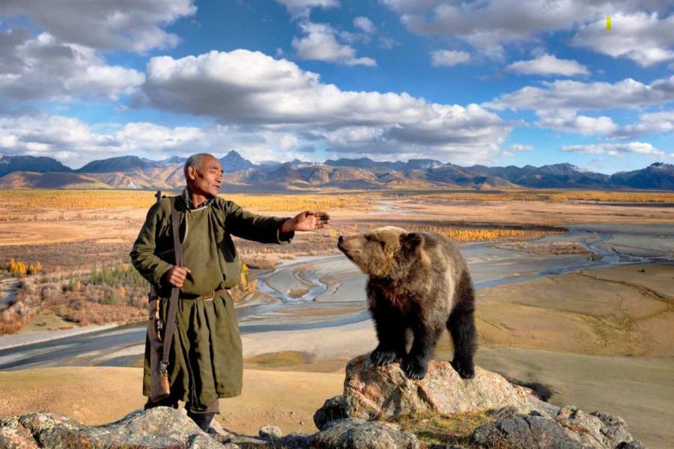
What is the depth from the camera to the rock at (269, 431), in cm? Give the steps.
Edge pixels: (258, 431), (283, 434)
True span across the view ≈ 37.2 cm
Span in pixels = sqrt((283 - 258)^2 + (434 - 431)^2) = 25 px
Focal length ≈ 490 px
Distance = focal length * true span / span in pixels = 490 * 37.2 / 25 = 729.1 cm
